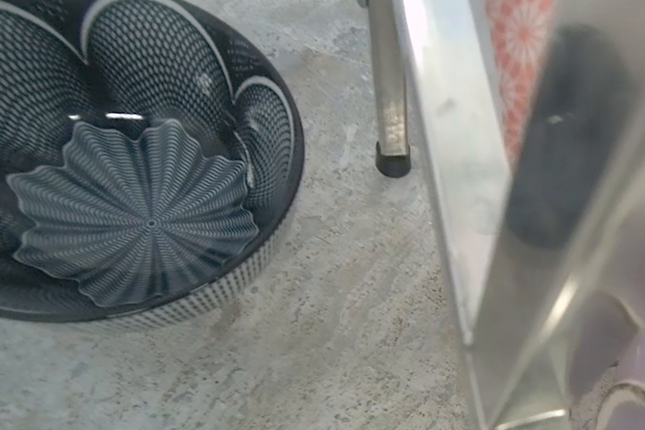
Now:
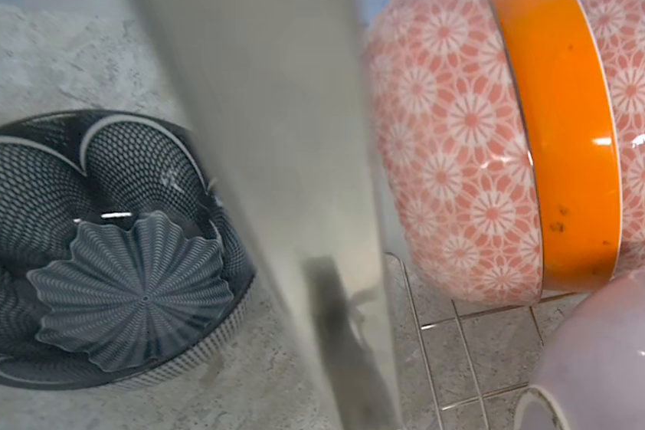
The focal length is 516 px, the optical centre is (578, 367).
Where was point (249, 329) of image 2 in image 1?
[272, 273]
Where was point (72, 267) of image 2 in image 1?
[64, 175]
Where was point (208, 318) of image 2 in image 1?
[227, 254]
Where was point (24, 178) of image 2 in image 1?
[9, 55]
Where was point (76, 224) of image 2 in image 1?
[72, 122]
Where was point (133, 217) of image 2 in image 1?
[143, 122]
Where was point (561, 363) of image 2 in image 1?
out of view
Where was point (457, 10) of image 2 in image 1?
out of view
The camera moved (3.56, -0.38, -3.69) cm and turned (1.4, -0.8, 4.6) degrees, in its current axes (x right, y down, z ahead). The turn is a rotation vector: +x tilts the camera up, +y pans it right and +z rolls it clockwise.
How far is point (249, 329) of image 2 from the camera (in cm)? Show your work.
Match in image 1: (272, 273)
Lens distortion: small
Corrected for the turn = (272, 273) rotated by (-1.4, 0.8, -4.6) degrees = (277, 311)
Shift in x = 277 - 249 = 28 px
Pixels from centre = 277 - 578 = -301 px
Depth = (focal length · move right - pixels from centre · move ahead) / shift = (516 · 3.56 - (-301) · (-3.69)) / 28 = (1836.96 - 1110.69) / 28 = 726.27 / 28 = 25.9 cm
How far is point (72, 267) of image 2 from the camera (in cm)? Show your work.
Match in image 1: (64, 175)
Lens distortion: small, but non-square pixels can throw off triangulation
Depth by eye ≈ 22.6 cm
